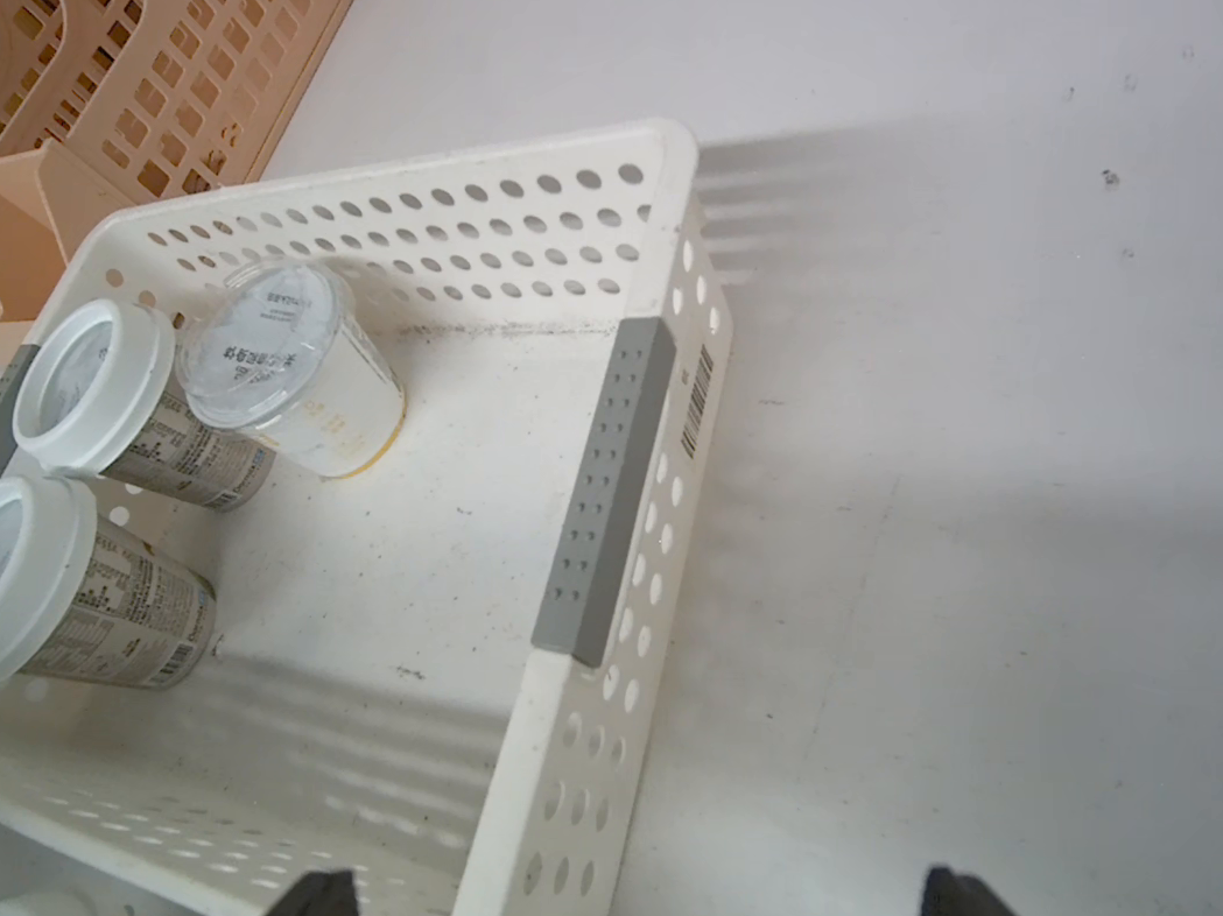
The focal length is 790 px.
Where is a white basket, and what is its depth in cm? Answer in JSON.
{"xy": [385, 739], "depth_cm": 27.3}
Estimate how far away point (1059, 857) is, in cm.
18.5
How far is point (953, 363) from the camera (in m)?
0.25
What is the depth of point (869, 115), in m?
0.31
